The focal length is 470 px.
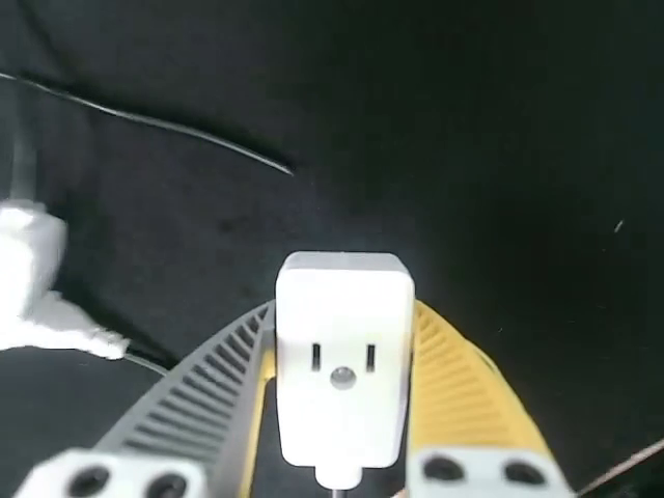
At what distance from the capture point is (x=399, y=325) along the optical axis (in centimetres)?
11.5

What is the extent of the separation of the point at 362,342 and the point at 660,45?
0.150 m

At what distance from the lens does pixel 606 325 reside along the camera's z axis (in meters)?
0.192

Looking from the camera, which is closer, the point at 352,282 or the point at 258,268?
the point at 352,282

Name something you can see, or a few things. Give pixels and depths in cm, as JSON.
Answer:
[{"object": "white outlet socket block", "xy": [344, 352], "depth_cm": 11.6}]

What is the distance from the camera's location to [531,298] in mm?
190

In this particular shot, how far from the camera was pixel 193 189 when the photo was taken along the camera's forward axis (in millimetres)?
184

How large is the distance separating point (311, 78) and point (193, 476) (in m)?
0.139

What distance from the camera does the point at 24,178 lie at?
0.610ft

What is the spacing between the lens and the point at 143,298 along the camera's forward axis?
0.198 m

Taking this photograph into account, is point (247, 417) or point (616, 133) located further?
point (616, 133)

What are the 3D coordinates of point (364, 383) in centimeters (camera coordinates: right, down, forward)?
(1.1, 3.5, 11.9)

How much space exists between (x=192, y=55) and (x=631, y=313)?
19.7 centimetres

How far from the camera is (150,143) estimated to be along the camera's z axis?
0.180 meters

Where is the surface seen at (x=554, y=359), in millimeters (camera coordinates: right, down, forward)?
(97, 49, 197)

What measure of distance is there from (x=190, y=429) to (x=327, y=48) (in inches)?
5.31

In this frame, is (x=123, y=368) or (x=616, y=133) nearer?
(x=616, y=133)

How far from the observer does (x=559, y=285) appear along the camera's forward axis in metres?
0.188
